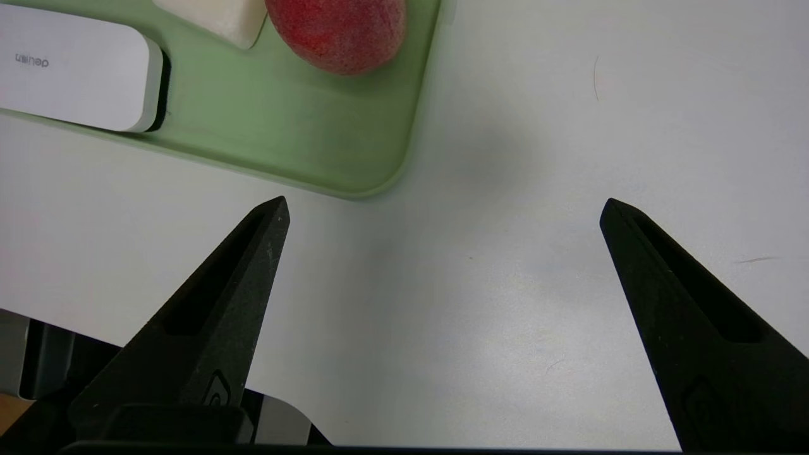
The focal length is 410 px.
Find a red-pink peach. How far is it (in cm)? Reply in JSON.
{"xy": [337, 28], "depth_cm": 18.1}
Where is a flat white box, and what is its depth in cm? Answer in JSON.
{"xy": [70, 67], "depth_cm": 23.4}
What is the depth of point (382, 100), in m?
0.239
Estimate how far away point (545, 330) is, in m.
0.239
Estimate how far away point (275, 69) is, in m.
0.247
